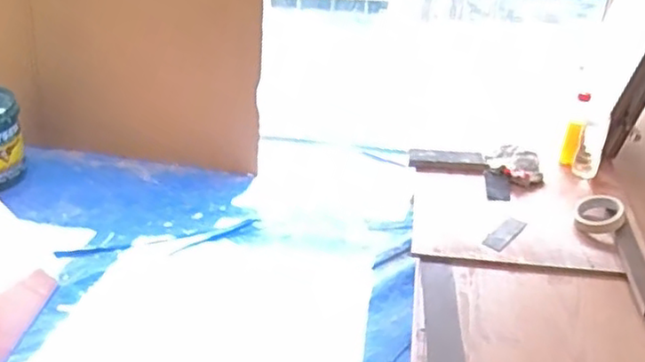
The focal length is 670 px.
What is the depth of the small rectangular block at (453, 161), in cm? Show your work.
Edges: (409, 161), (488, 166)
Physical span: about 18.6 cm
Span in pixels = sqrt((488 - 409)^2 + (166 - 161)^2) = 79 px
Distance from the camera = focal length * physical span / span in pixels = 670 * 18.6 / 79 = 157.7 cm
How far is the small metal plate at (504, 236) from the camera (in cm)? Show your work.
Edges: (488, 247), (519, 219)
Physical span: about 8.4 cm
Span in pixels = sqrt((519 - 488)^2 + (247 - 219)^2) = 42 px
Distance from the camera = focal length * physical span / span in pixels = 670 * 8.4 / 42 = 134.0 cm
